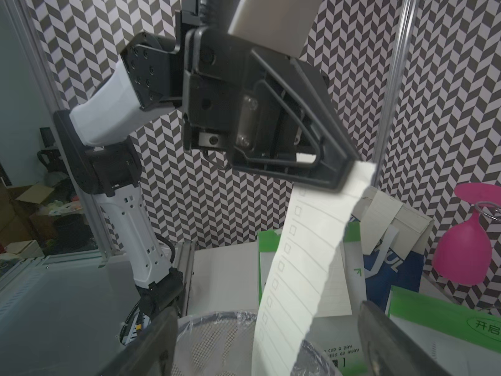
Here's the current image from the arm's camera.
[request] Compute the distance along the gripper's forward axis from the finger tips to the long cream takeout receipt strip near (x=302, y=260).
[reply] about 1.7 centimeters
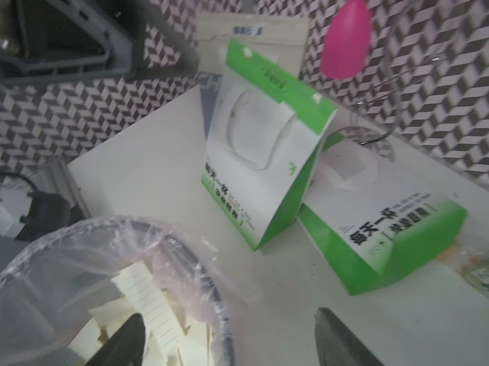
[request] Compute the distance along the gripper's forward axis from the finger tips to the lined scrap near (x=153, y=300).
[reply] about 12.7 centimeters
